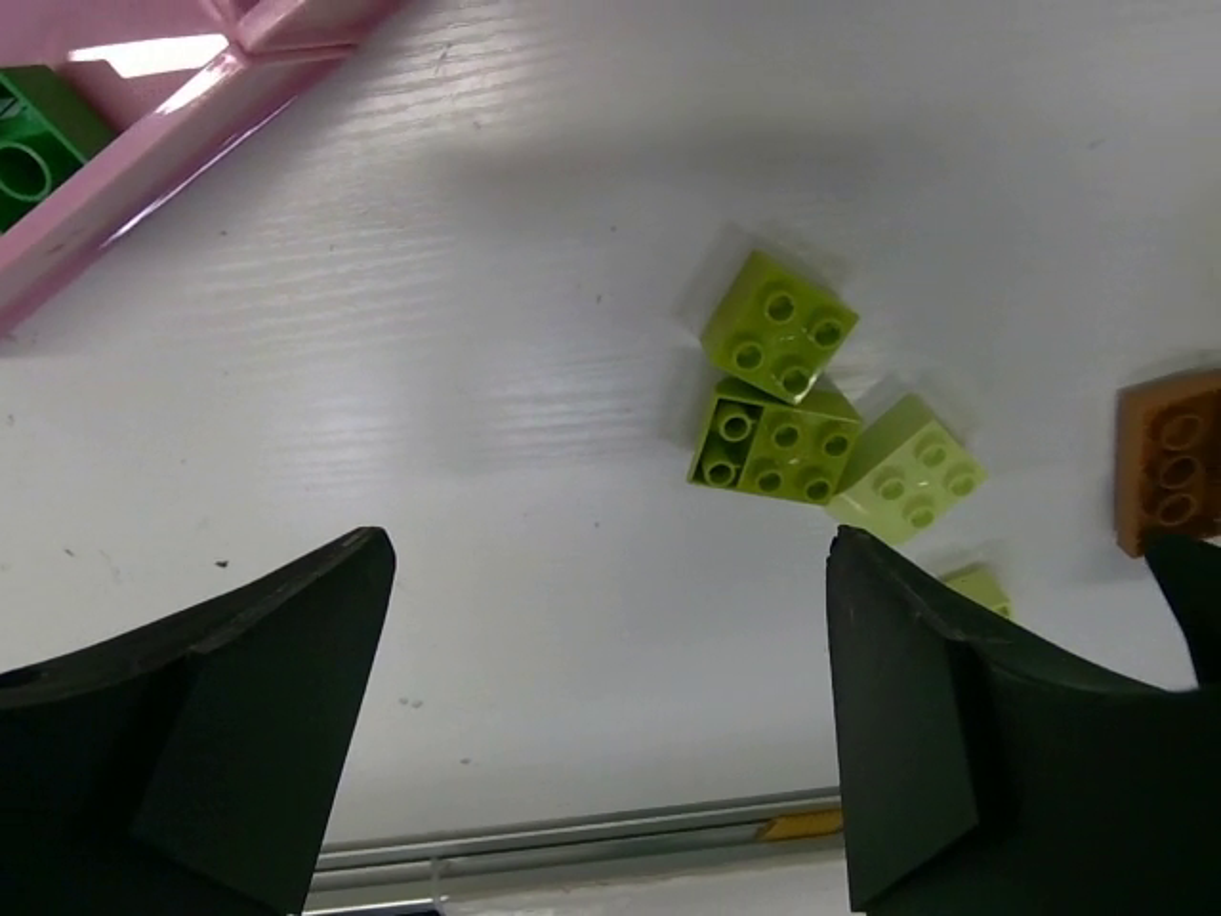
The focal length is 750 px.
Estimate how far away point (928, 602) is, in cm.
10.4
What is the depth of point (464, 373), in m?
0.23
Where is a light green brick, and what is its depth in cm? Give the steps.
Location: (777, 329)
Endpoints: (723, 298), (827, 362)
Size in pixels = √((827 - 723)² + (362 - 298)²) = 122 px
Physical size ≈ 3.5 cm
Distance from the camera = focal length · physical size / size in pixels = 750 · 3.5 / 122 = 21.5 cm
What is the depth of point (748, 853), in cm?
35.9
